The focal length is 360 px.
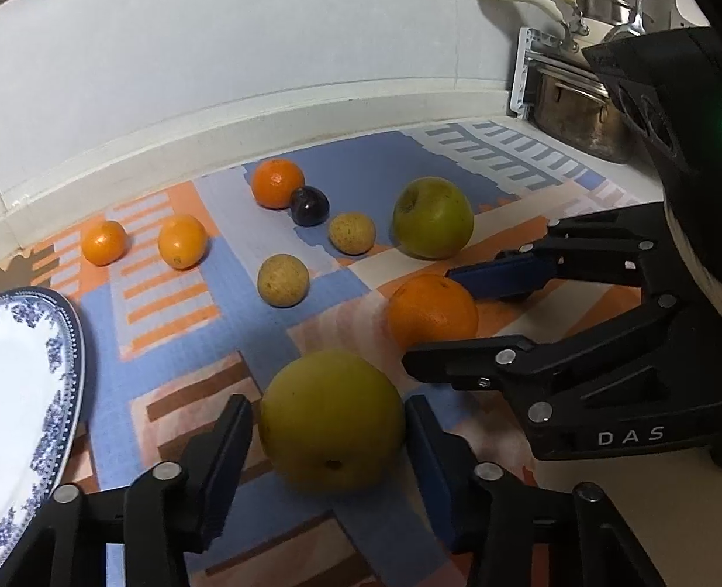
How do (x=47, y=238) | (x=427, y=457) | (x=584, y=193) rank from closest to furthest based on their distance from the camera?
(x=427, y=457) < (x=47, y=238) < (x=584, y=193)

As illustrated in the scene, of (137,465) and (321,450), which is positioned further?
(137,465)

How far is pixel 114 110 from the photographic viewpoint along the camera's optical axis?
23.8 cm

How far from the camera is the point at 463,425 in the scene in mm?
138

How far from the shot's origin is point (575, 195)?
31.4 centimetres

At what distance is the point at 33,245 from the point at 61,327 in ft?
0.519

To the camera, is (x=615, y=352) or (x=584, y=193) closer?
(x=615, y=352)

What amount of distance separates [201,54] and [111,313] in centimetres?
25.1

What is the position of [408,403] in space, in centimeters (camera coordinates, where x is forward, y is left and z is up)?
(11.3, -1.6, -3.5)

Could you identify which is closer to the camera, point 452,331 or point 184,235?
point 452,331

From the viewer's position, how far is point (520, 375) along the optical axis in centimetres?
10.1

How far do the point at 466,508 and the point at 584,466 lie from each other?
0.097 metres

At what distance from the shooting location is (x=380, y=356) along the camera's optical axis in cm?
16.4

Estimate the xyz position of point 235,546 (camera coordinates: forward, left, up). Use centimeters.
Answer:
(9.7, 4.2, -8.9)

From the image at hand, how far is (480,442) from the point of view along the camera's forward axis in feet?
0.435

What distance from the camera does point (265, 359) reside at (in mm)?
160

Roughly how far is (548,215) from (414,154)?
14.6cm

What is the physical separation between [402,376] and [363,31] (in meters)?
0.380

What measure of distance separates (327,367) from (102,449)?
11.3cm

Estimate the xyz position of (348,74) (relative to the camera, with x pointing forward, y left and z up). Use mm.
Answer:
(360, 9, 253)

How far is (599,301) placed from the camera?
0.648ft

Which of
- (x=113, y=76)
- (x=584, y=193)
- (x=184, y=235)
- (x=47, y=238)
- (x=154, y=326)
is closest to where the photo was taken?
(x=154, y=326)

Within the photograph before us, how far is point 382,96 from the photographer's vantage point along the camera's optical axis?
15.23 inches
